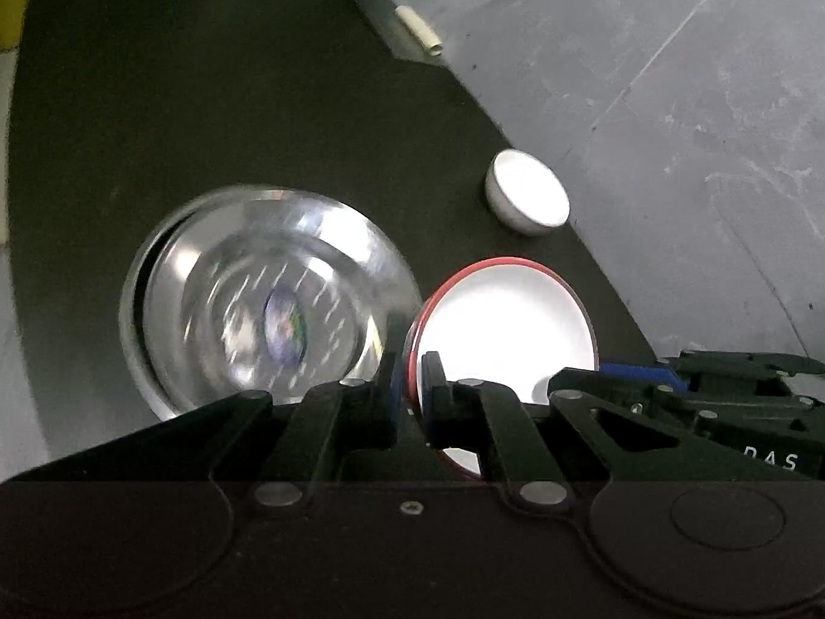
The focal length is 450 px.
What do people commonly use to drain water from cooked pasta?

A colander

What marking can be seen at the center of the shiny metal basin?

There is an oval, multicolored marking with a purplish tint.

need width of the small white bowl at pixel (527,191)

The width of the small white bowl at pixel (527,191) is 8.4 cm.

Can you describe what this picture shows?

A black gripper reaches over a dark surface holding a shiny metal basin and two white dishes of different sizes, with a gray floor beyond it.

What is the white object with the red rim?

A bowl

